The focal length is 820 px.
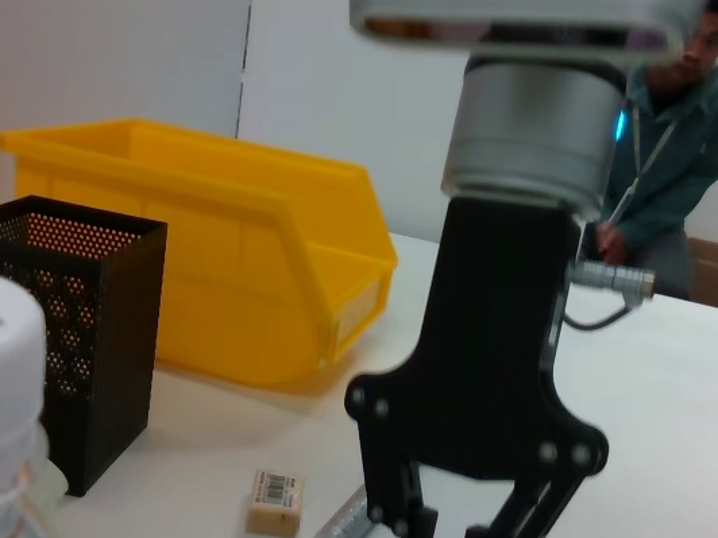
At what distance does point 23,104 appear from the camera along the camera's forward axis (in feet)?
2.012

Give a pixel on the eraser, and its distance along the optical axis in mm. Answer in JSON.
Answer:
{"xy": [275, 502], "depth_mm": 357}

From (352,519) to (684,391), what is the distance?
1.089 ft

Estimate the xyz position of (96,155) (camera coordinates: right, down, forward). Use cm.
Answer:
(-14.8, -6.4, 46.2)

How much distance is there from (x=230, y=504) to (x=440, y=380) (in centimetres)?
15.8

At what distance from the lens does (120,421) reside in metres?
0.384

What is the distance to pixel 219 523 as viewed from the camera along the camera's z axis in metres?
0.357

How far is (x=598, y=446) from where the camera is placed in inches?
9.93

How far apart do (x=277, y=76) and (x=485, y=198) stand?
724 mm

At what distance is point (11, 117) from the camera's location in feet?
1.983

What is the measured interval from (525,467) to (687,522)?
0.708 ft

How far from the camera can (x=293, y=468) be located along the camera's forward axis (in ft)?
1.343

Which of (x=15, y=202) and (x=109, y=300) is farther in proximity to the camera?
(x=15, y=202)

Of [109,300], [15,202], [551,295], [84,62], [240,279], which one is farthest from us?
[84,62]

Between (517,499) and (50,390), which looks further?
(50,390)

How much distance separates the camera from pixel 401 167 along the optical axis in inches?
36.47

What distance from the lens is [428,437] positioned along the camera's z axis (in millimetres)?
261

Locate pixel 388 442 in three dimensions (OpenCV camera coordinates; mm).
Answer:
(9, 57, 266)
